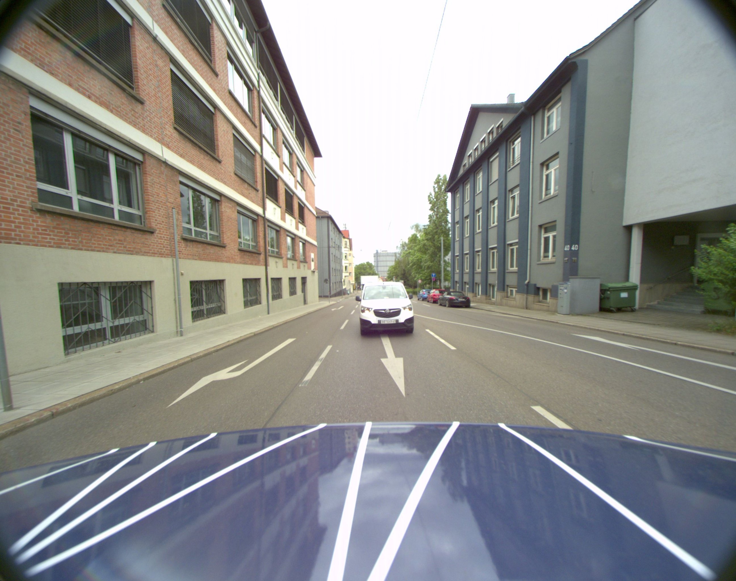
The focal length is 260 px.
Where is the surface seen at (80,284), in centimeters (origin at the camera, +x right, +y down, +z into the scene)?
(-644, -20, 576)

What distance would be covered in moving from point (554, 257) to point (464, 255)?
1209 centimetres

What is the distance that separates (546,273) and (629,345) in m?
9.01

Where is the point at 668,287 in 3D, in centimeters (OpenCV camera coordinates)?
(1544, -30, 1333)

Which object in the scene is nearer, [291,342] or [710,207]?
[291,342]

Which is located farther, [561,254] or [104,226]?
[561,254]

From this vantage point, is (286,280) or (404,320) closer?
(404,320)

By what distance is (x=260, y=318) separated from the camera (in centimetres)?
1504

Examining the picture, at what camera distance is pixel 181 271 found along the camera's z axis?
8869 mm

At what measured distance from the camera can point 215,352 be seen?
717cm

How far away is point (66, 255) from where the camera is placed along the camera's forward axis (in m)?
5.55

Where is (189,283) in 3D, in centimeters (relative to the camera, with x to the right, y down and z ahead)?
(-647, -37, 930)

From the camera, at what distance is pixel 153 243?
307 inches

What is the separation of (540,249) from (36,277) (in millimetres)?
20409

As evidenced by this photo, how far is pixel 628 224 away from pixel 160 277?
20.3m

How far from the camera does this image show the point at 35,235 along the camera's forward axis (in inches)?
198

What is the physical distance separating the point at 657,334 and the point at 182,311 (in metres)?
15.9

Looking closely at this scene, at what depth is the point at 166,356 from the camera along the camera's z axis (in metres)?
6.70

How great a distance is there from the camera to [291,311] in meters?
19.4

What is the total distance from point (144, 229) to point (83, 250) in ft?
6.39

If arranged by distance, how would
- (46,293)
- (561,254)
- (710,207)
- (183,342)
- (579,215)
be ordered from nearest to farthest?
(46,293)
(183,342)
(710,207)
(579,215)
(561,254)

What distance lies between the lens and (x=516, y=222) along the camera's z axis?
1823cm

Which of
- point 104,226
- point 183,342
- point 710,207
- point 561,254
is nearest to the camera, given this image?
point 104,226
